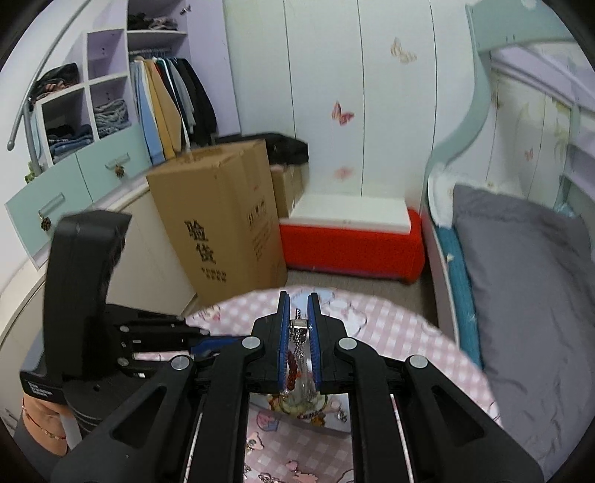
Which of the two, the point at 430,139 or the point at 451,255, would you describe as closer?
the point at 451,255

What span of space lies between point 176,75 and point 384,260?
147.9 centimetres

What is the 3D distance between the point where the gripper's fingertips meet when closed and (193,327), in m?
0.09

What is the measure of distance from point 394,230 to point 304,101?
32.79 inches

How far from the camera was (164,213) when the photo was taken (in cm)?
88.2

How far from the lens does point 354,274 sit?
1247 millimetres

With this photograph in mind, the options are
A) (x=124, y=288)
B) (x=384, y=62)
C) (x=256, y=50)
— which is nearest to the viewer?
(x=124, y=288)

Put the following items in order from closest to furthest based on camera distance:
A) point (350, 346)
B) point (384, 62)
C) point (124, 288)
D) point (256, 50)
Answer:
1. point (350, 346)
2. point (124, 288)
3. point (384, 62)
4. point (256, 50)

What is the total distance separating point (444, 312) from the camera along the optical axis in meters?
0.68

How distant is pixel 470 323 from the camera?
52.4cm

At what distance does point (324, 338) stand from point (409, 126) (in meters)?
1.27

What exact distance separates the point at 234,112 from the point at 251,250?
865mm

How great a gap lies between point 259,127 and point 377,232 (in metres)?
0.90

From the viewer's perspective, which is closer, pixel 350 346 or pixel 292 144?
pixel 350 346

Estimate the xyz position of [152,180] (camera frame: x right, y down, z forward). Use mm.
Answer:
(-585, -254, 780)

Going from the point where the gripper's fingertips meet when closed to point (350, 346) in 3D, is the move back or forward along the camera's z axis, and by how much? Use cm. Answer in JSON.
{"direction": "back", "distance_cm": 5.3}

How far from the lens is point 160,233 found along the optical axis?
36.97 inches

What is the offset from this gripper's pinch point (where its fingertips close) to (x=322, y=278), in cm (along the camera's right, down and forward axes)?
(15.0, 17.2, 120.1)

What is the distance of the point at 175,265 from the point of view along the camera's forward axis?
1.05m

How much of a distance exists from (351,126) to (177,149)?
91.1 cm

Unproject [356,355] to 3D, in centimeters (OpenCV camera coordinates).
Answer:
(2.1, 3.9, 7.2)

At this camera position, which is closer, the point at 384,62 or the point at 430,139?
the point at 384,62

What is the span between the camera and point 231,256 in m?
0.90

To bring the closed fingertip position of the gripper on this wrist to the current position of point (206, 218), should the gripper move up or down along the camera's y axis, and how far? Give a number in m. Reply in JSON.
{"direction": "up", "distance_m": 0.127}

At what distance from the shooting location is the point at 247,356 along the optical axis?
7.1 centimetres

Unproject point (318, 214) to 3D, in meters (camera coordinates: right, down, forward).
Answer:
(0.114, -0.143, 1.192)

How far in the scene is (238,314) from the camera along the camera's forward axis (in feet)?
1.14
